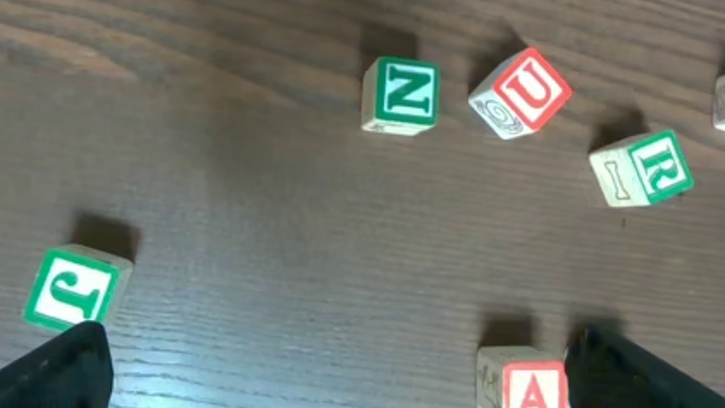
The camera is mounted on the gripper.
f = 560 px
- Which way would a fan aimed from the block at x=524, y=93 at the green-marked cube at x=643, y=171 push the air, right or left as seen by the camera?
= right
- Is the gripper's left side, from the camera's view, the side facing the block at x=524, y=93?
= no
